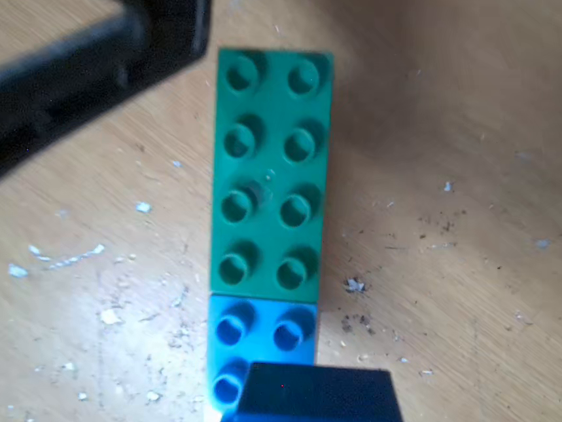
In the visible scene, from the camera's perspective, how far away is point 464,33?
0.18 metres

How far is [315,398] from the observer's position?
8.2cm

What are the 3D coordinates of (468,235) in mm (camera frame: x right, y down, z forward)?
(81, 10, 187)

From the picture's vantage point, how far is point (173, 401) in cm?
21.0

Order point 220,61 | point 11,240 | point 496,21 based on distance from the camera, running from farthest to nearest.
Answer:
point 11,240 > point 496,21 > point 220,61

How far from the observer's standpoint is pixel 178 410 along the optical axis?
0.21 m

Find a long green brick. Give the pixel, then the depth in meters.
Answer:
(269, 173), 0.122 meters

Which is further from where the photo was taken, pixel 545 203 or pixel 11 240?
pixel 11 240

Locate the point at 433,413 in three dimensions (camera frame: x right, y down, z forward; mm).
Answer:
(70, 86, 195)

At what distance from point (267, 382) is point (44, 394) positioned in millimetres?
182

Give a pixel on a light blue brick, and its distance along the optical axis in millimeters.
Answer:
[260, 329], 125 millimeters

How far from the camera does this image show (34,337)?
21.6 cm

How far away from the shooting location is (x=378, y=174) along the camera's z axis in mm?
189

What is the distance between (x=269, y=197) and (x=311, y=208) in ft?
0.04

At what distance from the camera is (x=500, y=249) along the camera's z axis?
0.19 metres

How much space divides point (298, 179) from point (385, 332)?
0.10m

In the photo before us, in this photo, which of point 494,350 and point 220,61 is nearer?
point 220,61

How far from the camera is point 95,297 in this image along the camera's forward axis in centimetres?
21.0
